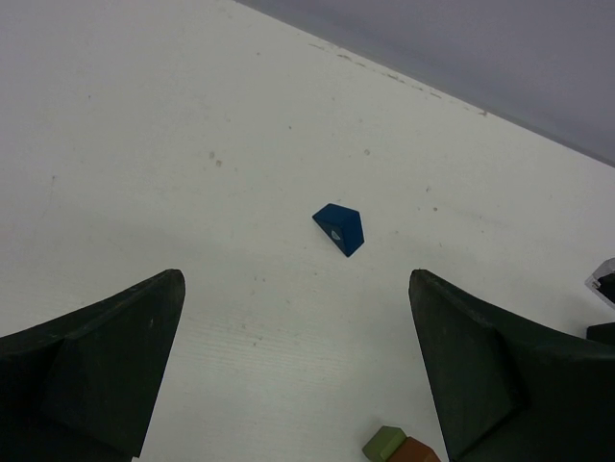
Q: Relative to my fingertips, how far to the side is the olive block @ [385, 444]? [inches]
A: In the left-right direction, the olive block @ [385, 444] is displaced from the claw by 3 in right.
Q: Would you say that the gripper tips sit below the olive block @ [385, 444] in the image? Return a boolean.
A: False.
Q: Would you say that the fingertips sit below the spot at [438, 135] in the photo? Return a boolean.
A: True.
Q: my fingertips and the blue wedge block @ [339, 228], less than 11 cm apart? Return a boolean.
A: false
